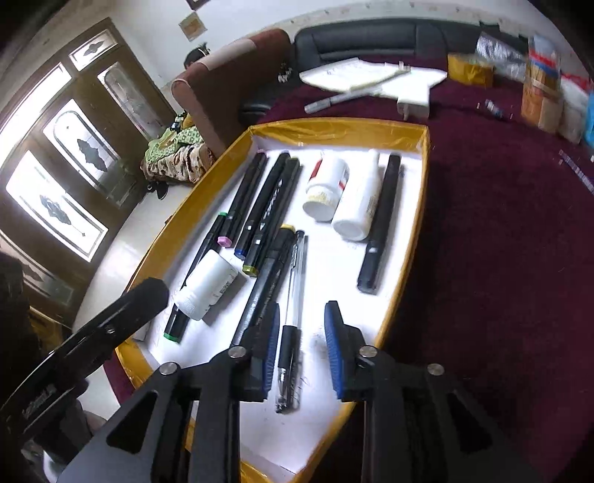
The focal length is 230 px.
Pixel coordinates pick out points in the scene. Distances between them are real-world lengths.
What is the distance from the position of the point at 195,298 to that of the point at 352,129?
0.23 meters

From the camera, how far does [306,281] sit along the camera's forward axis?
7.03 inches

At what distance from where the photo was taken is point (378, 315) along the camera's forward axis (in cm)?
14.7

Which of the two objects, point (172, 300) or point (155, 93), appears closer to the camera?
point (172, 300)

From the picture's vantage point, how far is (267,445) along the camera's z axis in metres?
0.12

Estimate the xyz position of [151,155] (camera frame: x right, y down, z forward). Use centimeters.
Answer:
(-145.5, -94.4, 176.7)

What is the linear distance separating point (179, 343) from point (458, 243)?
0.867 feet

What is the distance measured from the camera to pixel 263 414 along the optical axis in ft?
0.44

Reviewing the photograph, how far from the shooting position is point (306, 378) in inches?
5.51

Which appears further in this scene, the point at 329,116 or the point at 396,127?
the point at 329,116

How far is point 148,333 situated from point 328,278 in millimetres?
210

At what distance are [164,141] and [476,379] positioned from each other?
2476mm

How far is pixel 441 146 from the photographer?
0.21 metres

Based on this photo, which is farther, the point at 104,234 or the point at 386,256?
the point at 104,234

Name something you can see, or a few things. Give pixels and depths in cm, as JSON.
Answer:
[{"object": "lone black marker", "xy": [379, 223], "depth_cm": 16.8}]

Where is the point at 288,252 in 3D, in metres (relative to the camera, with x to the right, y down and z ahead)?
(-0.009, 0.001, 0.195)

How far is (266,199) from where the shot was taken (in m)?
0.23

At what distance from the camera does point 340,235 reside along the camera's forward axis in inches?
7.25
